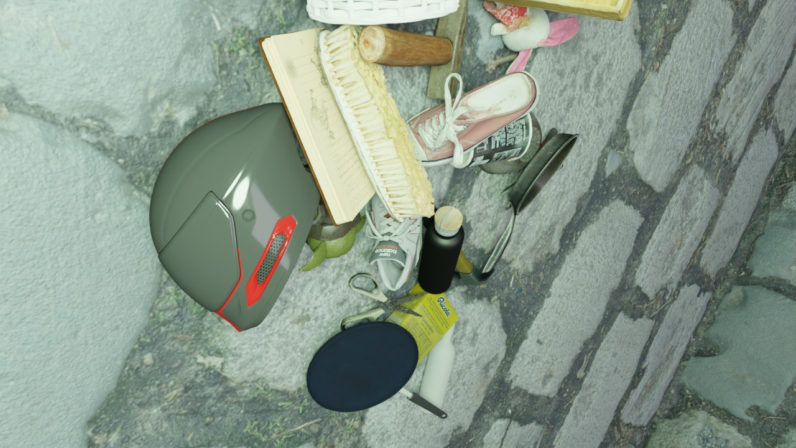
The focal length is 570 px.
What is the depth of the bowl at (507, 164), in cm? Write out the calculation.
Edge pixels: (536, 119), (486, 172)
Real size across the line of sight ≈ 13.6 cm
Apparent size = √((536 - 486)² + (172 - 119)²) = 73 px
Distance = focal length · real size / apparent size = 570 · 13.6 / 73 = 106.2 cm
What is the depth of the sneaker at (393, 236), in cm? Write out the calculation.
Edge pixels: (383, 203), (386, 288)
Real size across the line of sight ≈ 12.8 cm
Apparent size = √((386 - 383)² + (288 - 203)²) = 85 px
Distance = focal length · real size / apparent size = 570 · 12.8 / 85 = 85.8 cm
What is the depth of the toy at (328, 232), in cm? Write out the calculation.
Edge pixels: (323, 203), (299, 271)
Real size across the line of sight ≈ 10.1 cm
Apparent size = √((323 - 299)² + (271 - 203)²) = 72 px
Distance = focal length · real size / apparent size = 570 · 10.1 / 72 = 80.0 cm
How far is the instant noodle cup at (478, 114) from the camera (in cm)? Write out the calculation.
Edge pixels: (456, 73), (456, 167)
Real size across the line of sight ≈ 15.5 cm
Apparent size = 167 - 73 = 94 px
Distance = focal length · real size / apparent size = 570 · 15.5 / 94 = 94.0 cm
